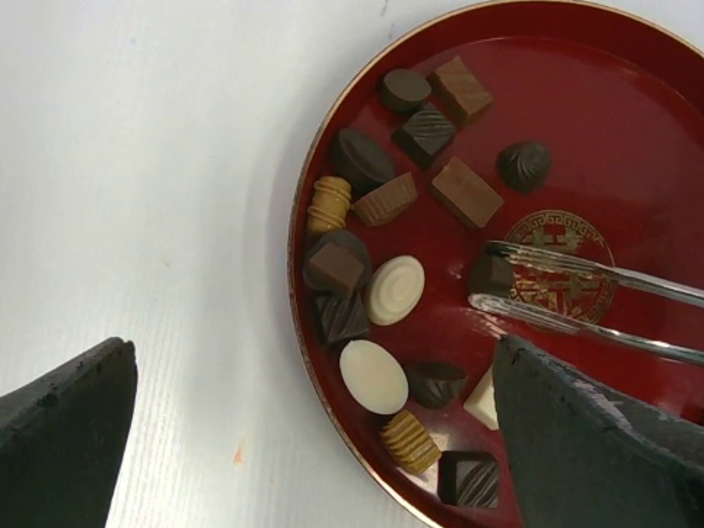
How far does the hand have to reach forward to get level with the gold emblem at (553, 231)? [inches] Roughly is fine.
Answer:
6 inches
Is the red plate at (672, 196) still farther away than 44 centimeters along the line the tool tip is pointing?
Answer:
nope
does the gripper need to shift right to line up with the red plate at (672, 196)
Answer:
yep
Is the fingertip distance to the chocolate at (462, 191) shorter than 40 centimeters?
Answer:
yep
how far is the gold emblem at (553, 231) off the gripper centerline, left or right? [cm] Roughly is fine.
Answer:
right by 13 centimeters
